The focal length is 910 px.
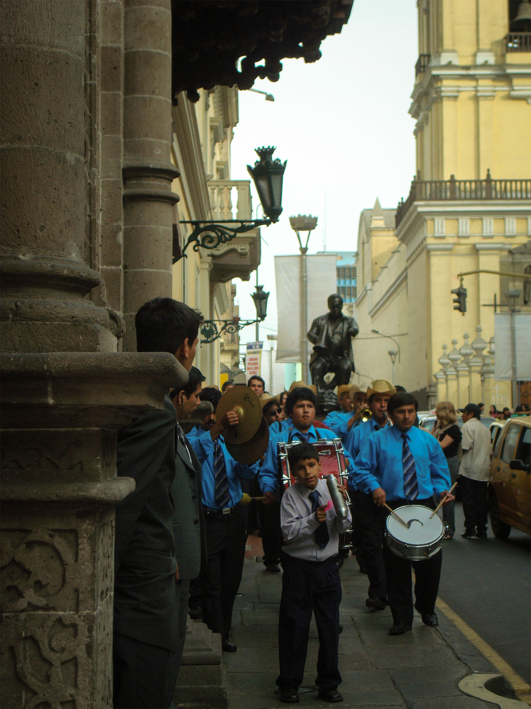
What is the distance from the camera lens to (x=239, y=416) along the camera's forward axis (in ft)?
19.7

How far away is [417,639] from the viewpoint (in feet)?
23.4

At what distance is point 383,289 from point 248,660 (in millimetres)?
73186

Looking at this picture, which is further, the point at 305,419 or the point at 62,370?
the point at 305,419

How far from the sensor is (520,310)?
1859 inches

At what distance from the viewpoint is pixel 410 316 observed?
193 feet

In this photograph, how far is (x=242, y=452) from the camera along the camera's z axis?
627 centimetres

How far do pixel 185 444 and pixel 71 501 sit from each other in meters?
1.55

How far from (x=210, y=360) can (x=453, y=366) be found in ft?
83.5

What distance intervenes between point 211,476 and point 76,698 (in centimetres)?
404

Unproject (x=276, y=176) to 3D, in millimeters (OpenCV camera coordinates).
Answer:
(126, -2052, 10539)

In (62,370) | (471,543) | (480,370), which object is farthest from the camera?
(480,370)

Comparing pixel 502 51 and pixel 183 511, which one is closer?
pixel 183 511

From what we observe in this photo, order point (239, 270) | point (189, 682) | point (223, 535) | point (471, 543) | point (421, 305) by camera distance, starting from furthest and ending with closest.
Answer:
point (421, 305)
point (239, 270)
point (471, 543)
point (223, 535)
point (189, 682)

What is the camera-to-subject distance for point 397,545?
22.9 ft

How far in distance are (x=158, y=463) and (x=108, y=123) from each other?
10.2 ft

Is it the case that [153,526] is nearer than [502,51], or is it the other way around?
[153,526]

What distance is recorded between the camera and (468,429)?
14055 millimetres

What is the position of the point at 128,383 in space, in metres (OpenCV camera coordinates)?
(-0.37, 0.08, 2.49)

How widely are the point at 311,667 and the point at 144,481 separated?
3.86 metres

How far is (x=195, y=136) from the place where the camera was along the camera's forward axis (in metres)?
14.1

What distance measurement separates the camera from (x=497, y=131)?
51188mm

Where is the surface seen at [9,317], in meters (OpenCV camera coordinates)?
(-0.75, -0.11, 2.67)
